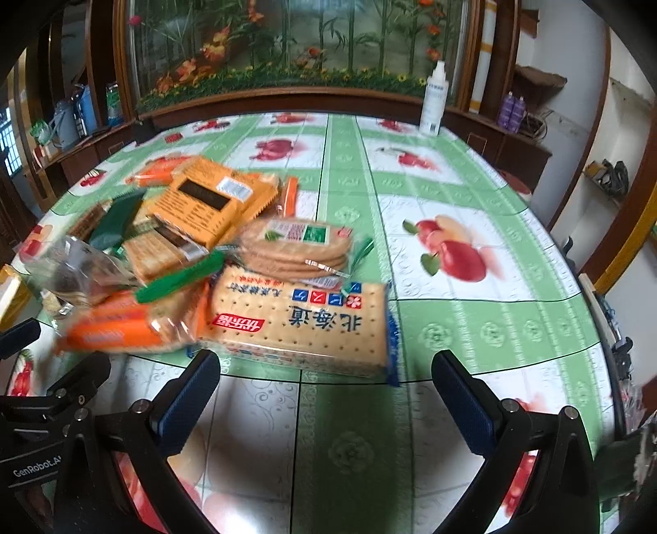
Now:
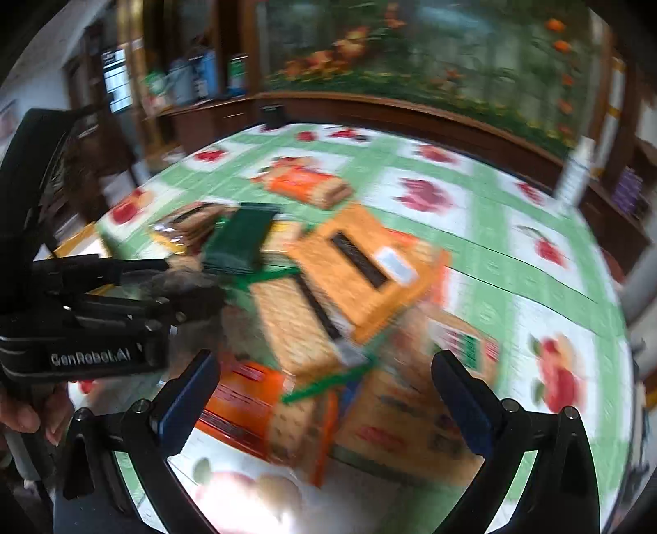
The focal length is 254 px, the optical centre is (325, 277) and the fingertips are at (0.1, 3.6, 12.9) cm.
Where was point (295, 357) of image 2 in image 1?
[147, 264]
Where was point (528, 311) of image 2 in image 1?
[396, 205]
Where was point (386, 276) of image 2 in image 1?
[226, 197]
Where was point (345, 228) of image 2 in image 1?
[191, 176]
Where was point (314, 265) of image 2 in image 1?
[168, 211]
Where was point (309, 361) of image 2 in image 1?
[158, 264]
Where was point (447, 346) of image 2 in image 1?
[292, 235]
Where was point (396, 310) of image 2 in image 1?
[241, 222]
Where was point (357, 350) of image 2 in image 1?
[199, 247]
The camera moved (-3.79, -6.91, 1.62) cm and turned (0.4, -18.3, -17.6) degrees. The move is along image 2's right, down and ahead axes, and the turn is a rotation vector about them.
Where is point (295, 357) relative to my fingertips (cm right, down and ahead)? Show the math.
Match in image 1: (147, 264)
Lens distortion: too large to triangulate
Estimated depth: about 13.0 cm
Right of the camera: about -1.6 cm
Down from the camera: about 4.3 cm
From the fingertips = (right, down, depth) - fingertips = (-1.6, 4.3, 13.0) - (0.1, 3.6, 12.9) = (-1.7, 0.7, 0.1) cm
Between the fingers? yes
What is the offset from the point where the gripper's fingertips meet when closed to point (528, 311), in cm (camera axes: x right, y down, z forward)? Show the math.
Match in image 1: (396, 205)
Lens distortion: too large to triangulate
Estimated depth: about 18.7 cm
Right of the camera: about 19.8 cm
Down from the camera: about 3.3 cm
From the fingertips = (right, down, depth) - fingertips = (19.8, 3.3, 18.7) - (0.1, 3.6, 12.9) = (19.7, -0.3, 5.8) cm
Between the fingers? no
